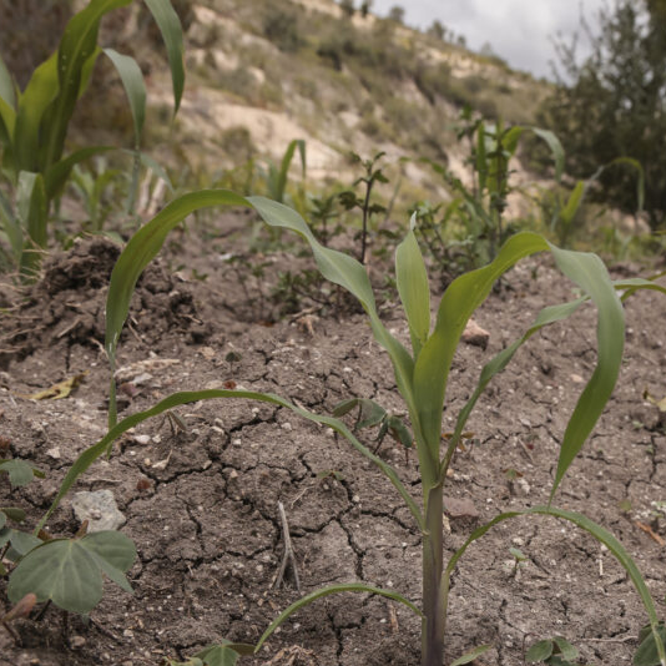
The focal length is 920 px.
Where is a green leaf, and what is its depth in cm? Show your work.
Position in the image: (74, 570)
Edges: (9, 589), (137, 553)
Span in pixels = sqrt((137 - 9)^2 + (589 - 553)^2) = 133 px
Real span: about 8.2 cm
Distance from the camera = focal length * real span / span in pixels = 920 * 8.2 / 133 = 56.7 cm
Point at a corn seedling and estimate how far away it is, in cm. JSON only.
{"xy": [417, 395], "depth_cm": 58.6}
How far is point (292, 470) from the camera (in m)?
0.792
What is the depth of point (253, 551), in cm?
73.0
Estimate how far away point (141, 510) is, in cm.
72.9
